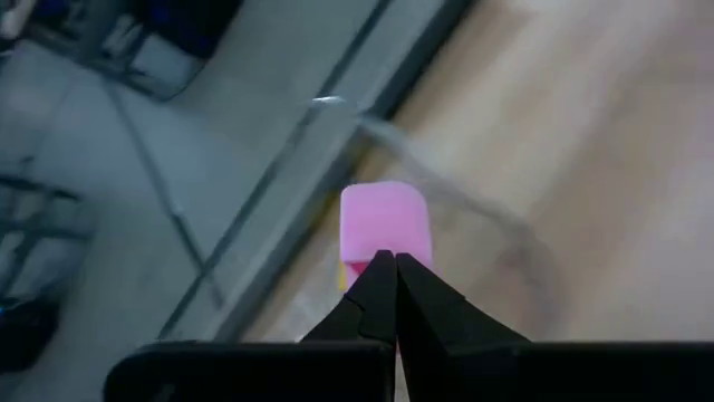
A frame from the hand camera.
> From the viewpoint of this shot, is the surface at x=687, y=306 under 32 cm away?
yes
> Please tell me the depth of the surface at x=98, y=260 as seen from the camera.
234.7 cm
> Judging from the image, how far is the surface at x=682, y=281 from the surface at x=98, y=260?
288.7 cm
